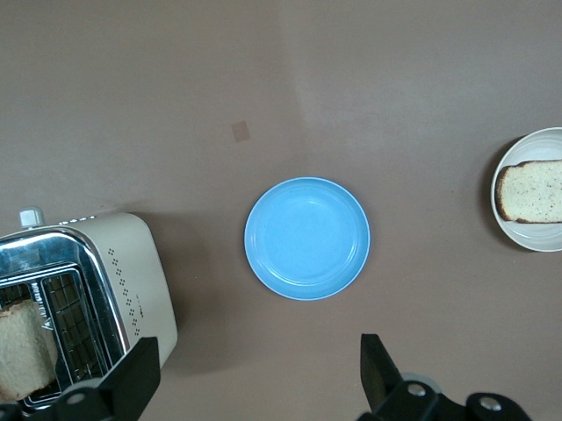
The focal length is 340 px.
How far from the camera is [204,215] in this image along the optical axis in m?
0.553

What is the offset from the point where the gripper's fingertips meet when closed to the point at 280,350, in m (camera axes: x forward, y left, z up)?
(0.415, -0.005, -0.171)

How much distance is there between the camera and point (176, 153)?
542 mm

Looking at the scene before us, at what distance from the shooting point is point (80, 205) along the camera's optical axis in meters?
0.547

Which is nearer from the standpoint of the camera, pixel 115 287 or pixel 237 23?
pixel 115 287

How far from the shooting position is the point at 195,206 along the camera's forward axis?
21.70 inches

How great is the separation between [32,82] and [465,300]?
78.8 cm

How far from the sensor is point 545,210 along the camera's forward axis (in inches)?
21.52

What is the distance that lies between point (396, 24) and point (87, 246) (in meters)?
0.538

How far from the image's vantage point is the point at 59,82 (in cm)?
52.7

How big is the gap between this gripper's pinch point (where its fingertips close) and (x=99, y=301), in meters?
0.295

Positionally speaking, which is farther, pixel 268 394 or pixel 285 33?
pixel 268 394

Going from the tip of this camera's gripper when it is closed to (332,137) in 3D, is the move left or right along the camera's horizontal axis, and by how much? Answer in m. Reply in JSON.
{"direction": "right", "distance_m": 0.088}

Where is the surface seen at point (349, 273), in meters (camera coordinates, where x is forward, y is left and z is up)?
(0.550, -0.107, -0.096)

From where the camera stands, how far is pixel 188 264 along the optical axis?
22.09 inches

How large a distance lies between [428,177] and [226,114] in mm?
340

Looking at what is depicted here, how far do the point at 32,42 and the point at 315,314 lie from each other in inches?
24.45

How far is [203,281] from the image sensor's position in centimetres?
56.5

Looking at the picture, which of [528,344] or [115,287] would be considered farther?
[528,344]

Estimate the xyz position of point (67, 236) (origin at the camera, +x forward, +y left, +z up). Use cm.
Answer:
(37.2, 23.9, -2.5)

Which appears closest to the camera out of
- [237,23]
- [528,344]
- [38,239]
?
[38,239]

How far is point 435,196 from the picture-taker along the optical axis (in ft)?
1.828

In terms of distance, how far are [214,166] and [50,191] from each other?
0.269 metres

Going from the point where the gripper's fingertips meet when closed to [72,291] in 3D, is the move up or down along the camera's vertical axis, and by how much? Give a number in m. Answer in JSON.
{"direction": "down", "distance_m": 0.032}

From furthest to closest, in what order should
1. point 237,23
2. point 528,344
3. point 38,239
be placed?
point 528,344 → point 237,23 → point 38,239

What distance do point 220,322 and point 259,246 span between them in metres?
0.150

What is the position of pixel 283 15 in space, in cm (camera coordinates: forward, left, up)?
(52.3, 0.1, 30.8)
